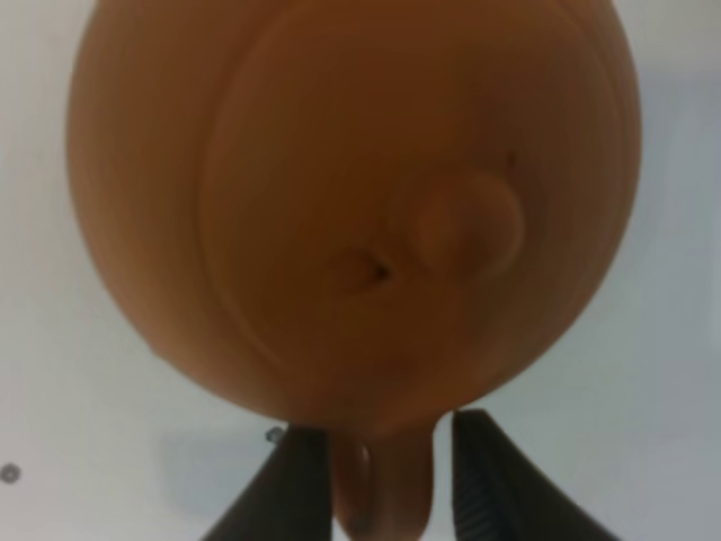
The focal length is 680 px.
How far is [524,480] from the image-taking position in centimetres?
9.0

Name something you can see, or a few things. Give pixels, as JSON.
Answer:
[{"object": "teapot", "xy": [350, 203]}]

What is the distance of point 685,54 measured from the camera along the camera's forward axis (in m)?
0.16

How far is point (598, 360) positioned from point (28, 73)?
150mm

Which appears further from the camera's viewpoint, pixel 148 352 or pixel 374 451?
pixel 148 352

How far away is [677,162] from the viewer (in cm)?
17.0

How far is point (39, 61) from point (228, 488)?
0.10 meters

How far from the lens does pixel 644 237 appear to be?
0.17m

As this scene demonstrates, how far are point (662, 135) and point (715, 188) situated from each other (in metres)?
0.02

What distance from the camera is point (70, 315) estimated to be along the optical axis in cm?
14.4

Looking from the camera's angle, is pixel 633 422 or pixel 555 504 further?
pixel 633 422

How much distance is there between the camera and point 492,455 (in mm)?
97

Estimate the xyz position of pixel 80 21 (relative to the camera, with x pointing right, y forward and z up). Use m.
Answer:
(-0.052, 0.129, 0.048)

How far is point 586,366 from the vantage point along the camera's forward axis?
0.18 m

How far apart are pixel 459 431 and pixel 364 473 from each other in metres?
0.02

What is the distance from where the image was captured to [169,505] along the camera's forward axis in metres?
0.16

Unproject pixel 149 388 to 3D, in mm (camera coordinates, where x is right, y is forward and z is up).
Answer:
(-47, 153, -25)
